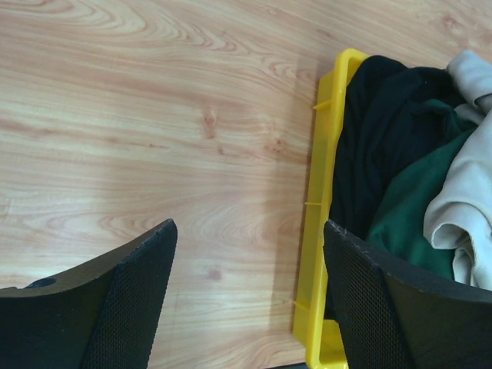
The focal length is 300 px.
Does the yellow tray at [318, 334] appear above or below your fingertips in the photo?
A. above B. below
B. below
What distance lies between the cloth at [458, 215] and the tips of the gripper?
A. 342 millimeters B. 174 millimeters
B. 174 millimeters
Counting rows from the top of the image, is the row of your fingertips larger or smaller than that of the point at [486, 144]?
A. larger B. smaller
A. larger
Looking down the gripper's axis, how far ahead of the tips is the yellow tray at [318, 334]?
8 millimeters.
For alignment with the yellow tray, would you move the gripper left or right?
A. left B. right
B. right
